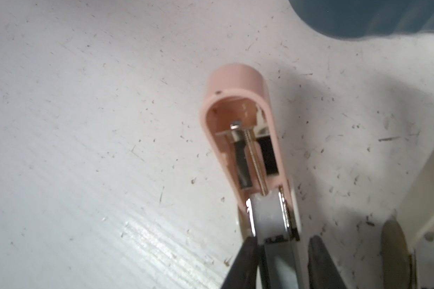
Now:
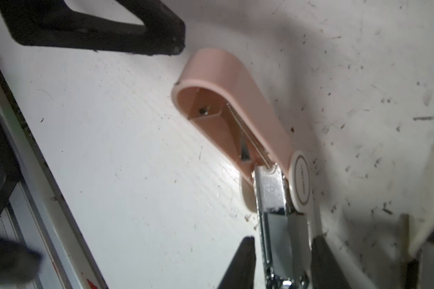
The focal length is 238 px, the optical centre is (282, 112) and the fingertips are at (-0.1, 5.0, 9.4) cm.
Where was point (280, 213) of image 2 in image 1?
[279, 241]
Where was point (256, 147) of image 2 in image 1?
[257, 169]
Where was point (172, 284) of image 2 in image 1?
out of view
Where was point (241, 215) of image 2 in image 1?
[219, 260]
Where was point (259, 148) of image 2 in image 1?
[262, 169]
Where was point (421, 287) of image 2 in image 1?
[419, 279]
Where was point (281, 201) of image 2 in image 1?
[281, 227]
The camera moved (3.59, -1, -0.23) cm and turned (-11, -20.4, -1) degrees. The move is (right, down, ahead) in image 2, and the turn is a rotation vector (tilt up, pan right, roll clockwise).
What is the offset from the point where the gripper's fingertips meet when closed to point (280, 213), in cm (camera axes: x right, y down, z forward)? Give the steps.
Match in image 1: (279, 241)
Lens distortion: small
With the camera's turn undone = (279, 241) rotated by (11, 20.4, 1) degrees = (362, 193)
Disparity in x = 362 - 280 = 82 px
Pixels from centre = 362 - 282 = 80 px
Depth = (focal length * move right - pixels from centre * move ahead) / disparity = (238 * 3.59 - 80 * (-0.23)) / 82 = (854.42 - (-18.4)) / 82 = 872.82 / 82 = 10.6 cm
Right of the camera ~ -0.1 cm
Down from the camera ~ 4.2 cm
From the fingertips = (right, down, depth) - fingertips = (-0.1, 4.2, 10.6) - (-0.1, 5.0, 9.4) = (0.0, -0.8, 1.2) cm
Would closing now pinch that exact spot? maybe
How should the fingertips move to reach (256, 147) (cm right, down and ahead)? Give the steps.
Match in image 1: (257, 169)
Lens distortion: small
With the camera's turn undone = (257, 169) rotated by (11, 20.4, 1) degrees = (342, 123)
Disparity in x = 342 - 256 = 86 px
Pixels from centre = 342 - 282 = 60 px
Depth = (focal length * move right - pixels from centre * move ahead) / disparity = (238 * 3.59 - 60 * (-0.23)) / 86 = (854.42 - (-13.8)) / 86 = 868.22 / 86 = 10.1 cm
Right of the camera = (x - centre x) * depth / focal length = (256 - 282) * 10.1 / 238 = -1.1 cm
Down from the camera = (y - centre y) * depth / focal length = (147 - 112) * 10.1 / 238 = 1.5 cm
From the fingertips = (right, down, depth) - fingertips = (-1.1, 1.5, 10.1) - (-0.1, 5.0, 9.4) = (-1.0, -3.5, 0.7) cm
Would closing now pinch that exact spot? no
